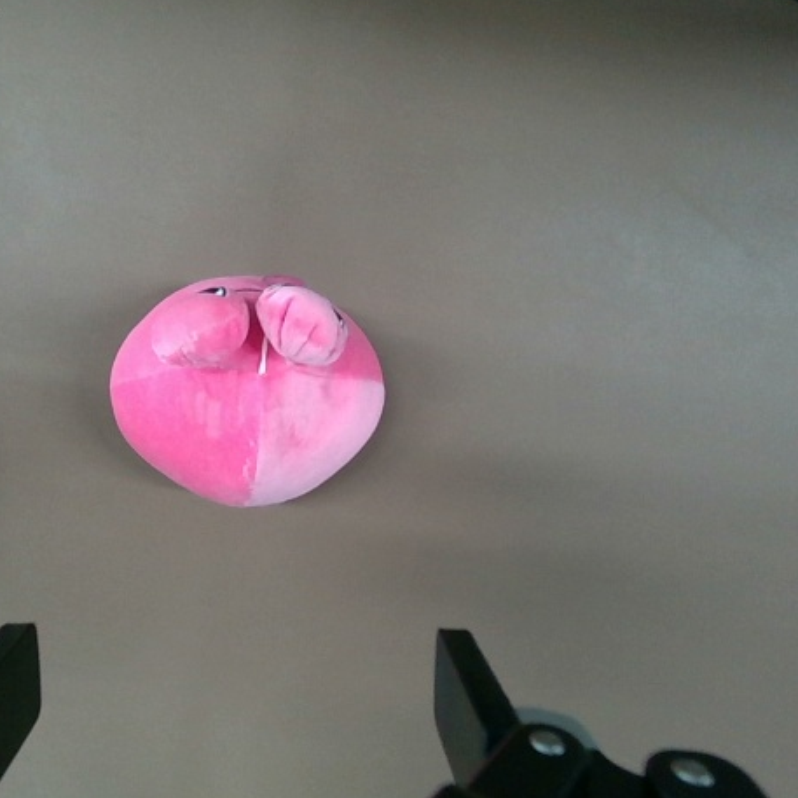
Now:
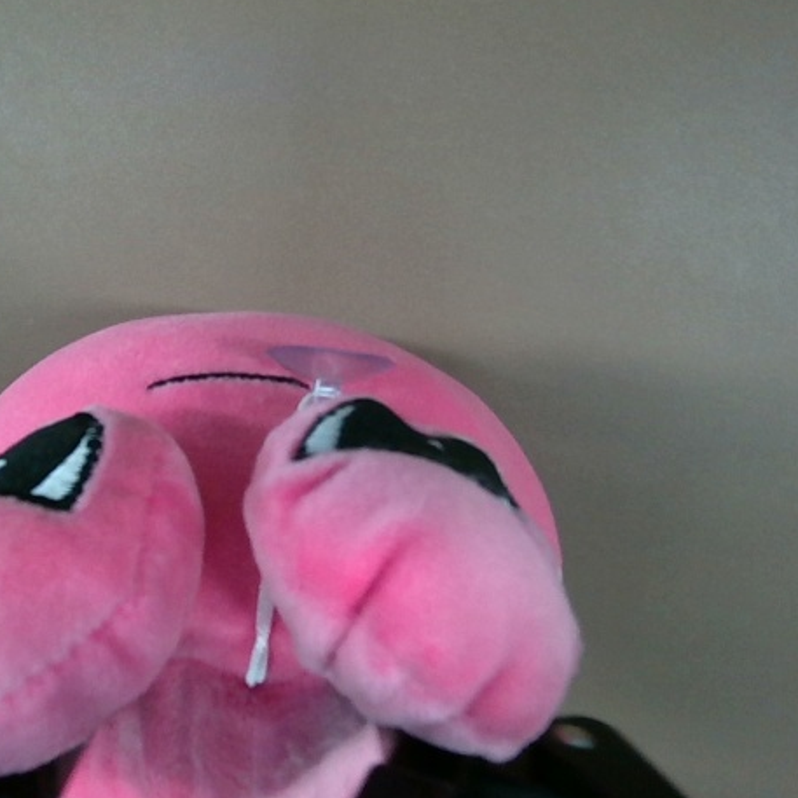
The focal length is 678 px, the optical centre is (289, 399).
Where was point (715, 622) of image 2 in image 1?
[478, 439]
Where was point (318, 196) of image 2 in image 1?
[281, 231]
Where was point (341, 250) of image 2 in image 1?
[292, 256]
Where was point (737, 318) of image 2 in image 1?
[473, 287]
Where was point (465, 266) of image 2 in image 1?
[348, 263]
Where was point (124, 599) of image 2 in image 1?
[227, 326]
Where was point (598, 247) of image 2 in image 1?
[408, 255]
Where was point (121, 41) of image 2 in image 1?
[194, 163]
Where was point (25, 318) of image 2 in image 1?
[144, 287]
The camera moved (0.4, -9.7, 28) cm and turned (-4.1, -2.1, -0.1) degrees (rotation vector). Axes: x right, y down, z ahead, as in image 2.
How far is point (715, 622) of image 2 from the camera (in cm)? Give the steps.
In image 1: (478, 439)
Lens distortion: small
With the camera's turn undone = (478, 439) rotated by (4.1, 2.1, 0.1) degrees = (505, 391)
Disparity in y = 391 - 622 = -231 px
Pixels from centre = 391 - 399 = -8 px
Depth = (focal length · move down - pixels from centre · move ahead) / disparity = (678 · (-9.7) - (-8) · 28) / (-231) = (-6576.6 - (-224)) / (-231) = -6352.6 / (-231) = 27.5 cm
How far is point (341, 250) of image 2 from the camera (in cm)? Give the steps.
In image 1: (292, 256)
Lens distortion: small
With the camera's turn undone = (292, 256) rotated by (4.1, 2.1, 0.1) degrees = (317, 204)
Disparity in y = 204 - 250 = -46 px
Pixels from centre = 204 - 399 = -195 px
Depth = (focal length · move down - pixels from centre · move ahead) / disparity = (678 · (-9.7) - (-195) · 28) / (-46) = (-6576.6 - (-5460)) / (-46) = -1116.6 / (-46) = 24.3 cm
